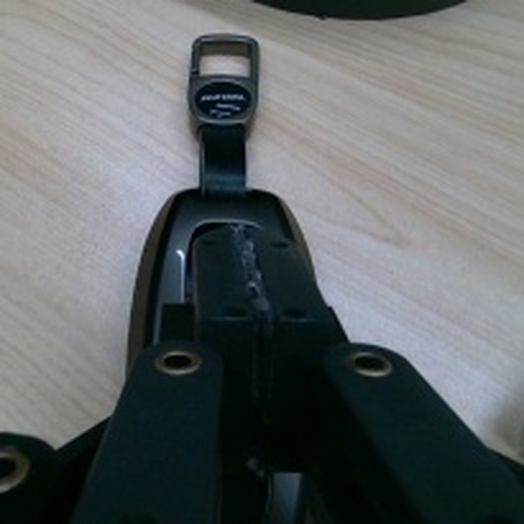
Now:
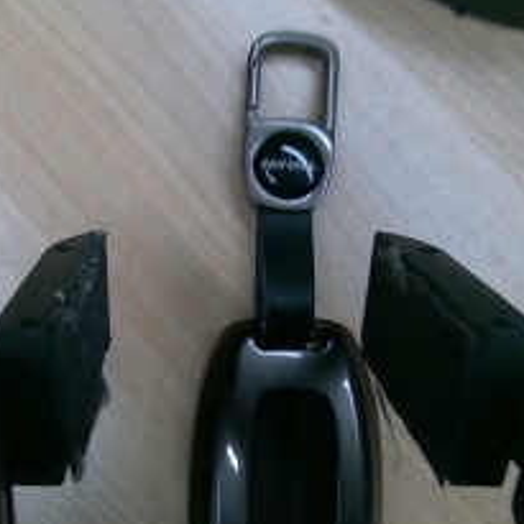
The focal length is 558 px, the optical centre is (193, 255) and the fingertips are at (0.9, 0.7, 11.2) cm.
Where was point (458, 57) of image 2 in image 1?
[332, 39]
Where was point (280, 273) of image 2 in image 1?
[217, 164]
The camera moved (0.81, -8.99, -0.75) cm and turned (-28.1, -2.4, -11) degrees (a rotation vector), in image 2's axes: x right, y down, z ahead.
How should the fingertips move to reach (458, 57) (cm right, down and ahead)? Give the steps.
Match in image 1: (332, 39)
Lens distortion: small
With the camera's turn undone = (332, 39) rotated by (28.1, 2.4, 11) degrees = (510, -343)
Shift in y = -343 - 57 = -400 px
Pixels from centre = -343 - 255 = -598 px
Depth = (focal length * move down - pixels from centre * move ahead) / shift = (558 * (-8.99) - (-598) * (-0.75)) / (-400) = (-5016.42 - 448.5) / (-400) = -5464.92 / (-400) = 13.7 cm
Right of the camera = (x - centre x) * depth / focal length = (458 - 193) * 13.7 / 558 = 6.5 cm
Down from the camera = (y - centre y) * depth / focal length = (57 - 255) * 13.7 / 558 = -4.9 cm
From the fingertips = (right, down, depth) - fingertips = (6.5, -4.9, 13.7) - (0.9, 0.7, 11.2) = (5.6, -5.6, 2.5) cm
Is that point where the fingertips would close? no
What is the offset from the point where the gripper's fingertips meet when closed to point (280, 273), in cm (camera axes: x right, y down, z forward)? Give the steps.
Match in image 1: (217, 164)
Lens distortion: small
With the camera's turn undone = (217, 164) rotated by (28.1, 2.4, 11) degrees = (301, -159)
Shift in y = -159 - 273 = -432 px
Pixels from centre = -159 - 255 = -414 px
Depth = (focal length * move down - pixels from centre * move ahead) / shift = (558 * (-8.99) - (-414) * (-0.75)) / (-432) = (-5016.42 - 310.5) / (-432) = -5326.92 / (-432) = 12.3 cm
Right of the camera = (x - centre x) * depth / focal length = (280 - 193) * 12.3 / 558 = 1.9 cm
Down from the camera = (y - centre y) * depth / focal length = (273 - 255) * 12.3 / 558 = 0.4 cm
From the fingertips = (right, down, depth) - fingertips = (1.9, 0.4, 12.3) - (0.9, 0.7, 11.2) = (1.0, -0.3, 1.1) cm
Is that point where the fingertips would close? maybe
